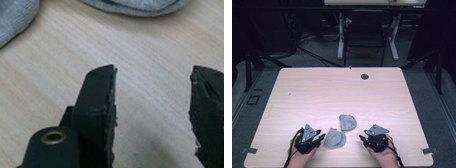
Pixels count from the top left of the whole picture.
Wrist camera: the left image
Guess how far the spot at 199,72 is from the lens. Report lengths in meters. 0.089 meters
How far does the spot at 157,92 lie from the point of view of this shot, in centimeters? 13.9 centimeters
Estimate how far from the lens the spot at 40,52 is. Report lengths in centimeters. 15.0 centimeters
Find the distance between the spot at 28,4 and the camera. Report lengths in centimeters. 15.4 centimeters
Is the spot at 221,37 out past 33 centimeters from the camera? No
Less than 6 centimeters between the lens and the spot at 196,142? No
